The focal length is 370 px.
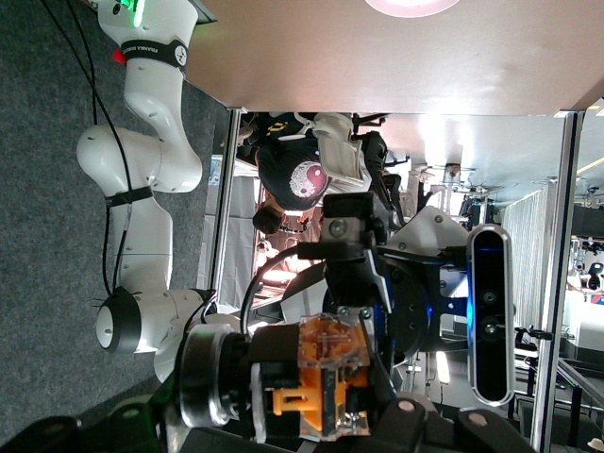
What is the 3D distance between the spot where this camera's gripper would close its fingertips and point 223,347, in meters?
0.045

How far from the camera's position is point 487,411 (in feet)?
0.352

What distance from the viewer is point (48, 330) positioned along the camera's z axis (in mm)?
843

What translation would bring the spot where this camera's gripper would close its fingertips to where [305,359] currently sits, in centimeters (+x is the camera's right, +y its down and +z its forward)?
(1.0, -2.0, -4.4)

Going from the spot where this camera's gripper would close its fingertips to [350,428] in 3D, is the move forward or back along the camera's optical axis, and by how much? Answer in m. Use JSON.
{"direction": "back", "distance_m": 0.043}

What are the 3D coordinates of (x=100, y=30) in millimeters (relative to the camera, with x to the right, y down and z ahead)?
(-510, -498, 903)

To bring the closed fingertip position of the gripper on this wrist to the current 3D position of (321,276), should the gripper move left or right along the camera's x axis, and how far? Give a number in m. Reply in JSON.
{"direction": "right", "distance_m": 0.022}

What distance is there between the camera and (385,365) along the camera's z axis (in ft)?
0.679

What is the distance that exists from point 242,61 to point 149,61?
372mm

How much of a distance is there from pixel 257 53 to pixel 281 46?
0.277ft

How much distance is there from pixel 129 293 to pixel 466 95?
42.67 inches

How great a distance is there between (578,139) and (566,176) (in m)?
0.130

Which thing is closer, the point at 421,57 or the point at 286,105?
the point at 421,57

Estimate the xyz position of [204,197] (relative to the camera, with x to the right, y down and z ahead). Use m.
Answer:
(-0.434, -0.141, 1.574)

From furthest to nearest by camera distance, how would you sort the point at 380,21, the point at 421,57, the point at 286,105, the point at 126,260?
1. the point at 286,105
2. the point at 421,57
3. the point at 380,21
4. the point at 126,260

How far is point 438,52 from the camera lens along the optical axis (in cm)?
88.5

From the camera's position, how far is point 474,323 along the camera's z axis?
22.3cm

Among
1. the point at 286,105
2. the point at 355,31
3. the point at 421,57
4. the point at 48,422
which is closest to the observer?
the point at 48,422

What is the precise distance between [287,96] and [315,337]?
4.140 ft

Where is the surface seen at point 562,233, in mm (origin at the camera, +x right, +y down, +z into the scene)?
(821, 10, 1154)

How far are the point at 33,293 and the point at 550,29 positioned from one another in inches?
48.96

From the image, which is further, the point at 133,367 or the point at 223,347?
the point at 133,367

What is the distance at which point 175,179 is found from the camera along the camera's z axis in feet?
2.505

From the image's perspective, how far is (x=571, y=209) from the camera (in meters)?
1.162

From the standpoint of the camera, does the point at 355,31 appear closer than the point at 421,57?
Yes

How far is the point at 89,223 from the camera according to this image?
0.928m

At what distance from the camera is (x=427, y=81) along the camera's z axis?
105.3cm
